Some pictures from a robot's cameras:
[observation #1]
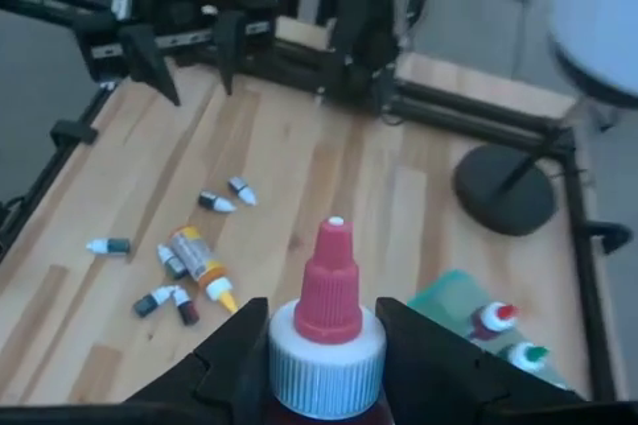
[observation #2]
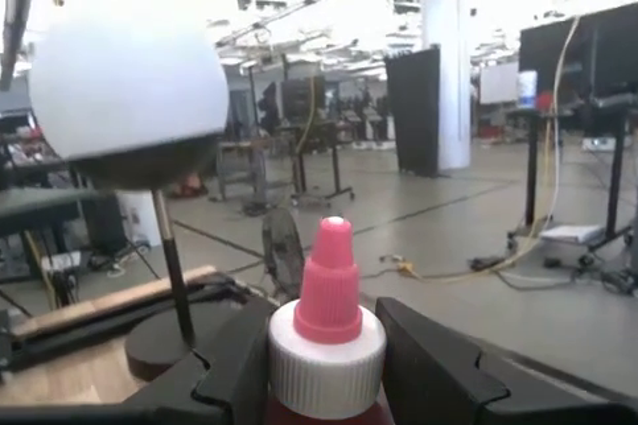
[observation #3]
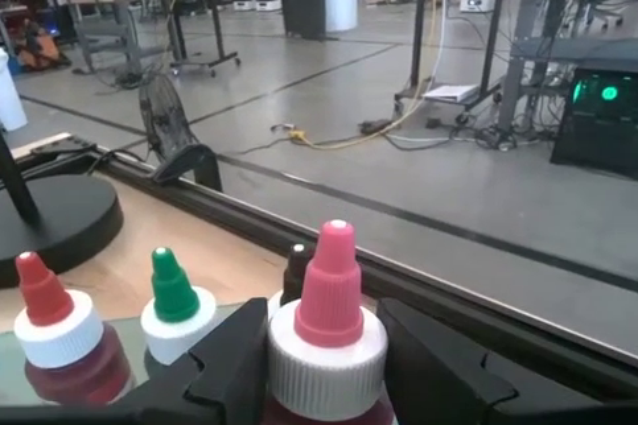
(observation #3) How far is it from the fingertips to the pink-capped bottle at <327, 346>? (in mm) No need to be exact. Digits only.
20
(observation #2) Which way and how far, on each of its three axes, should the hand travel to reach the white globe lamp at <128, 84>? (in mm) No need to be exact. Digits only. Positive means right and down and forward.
(-148, -51, 310)
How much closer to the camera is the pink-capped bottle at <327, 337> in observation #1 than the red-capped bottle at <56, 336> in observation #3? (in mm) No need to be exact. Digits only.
60
